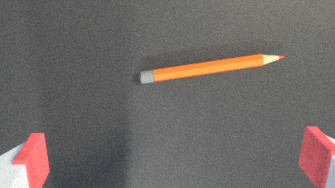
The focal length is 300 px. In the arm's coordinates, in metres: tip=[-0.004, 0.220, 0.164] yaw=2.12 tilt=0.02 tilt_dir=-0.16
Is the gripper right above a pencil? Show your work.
Pencil: pixel (206, 68)
Going straight down, the gripper lands at: (164, 66)
Offset right in the picture ≈ 0.027 m
Offset up in the picture ≈ 0.001 m
Picture right, in the arm's axes = (cos(yaw), sin(yaw)) = (cos(2.12), sin(2.12)) = (-0.522, 0.853)
Picture up, in the arm's axes = (-sin(yaw), cos(yaw)) = (-0.853, -0.522)
Move = offset right · picture right + offset up · picture up = 0.027 · (-0.522, 0.853) + 0.001 · (-0.853, -0.522) = (-0.015, 0.023) m
New position = tip + move = (-0.004, 0.220) + (-0.015, 0.023) = (-0.019, 0.243) m
Distance to move = √((-0.015)² + 0.023²) = 0.027 m
Lined up (within 0.02 m)? 0.027 ≥ 0.02, so no
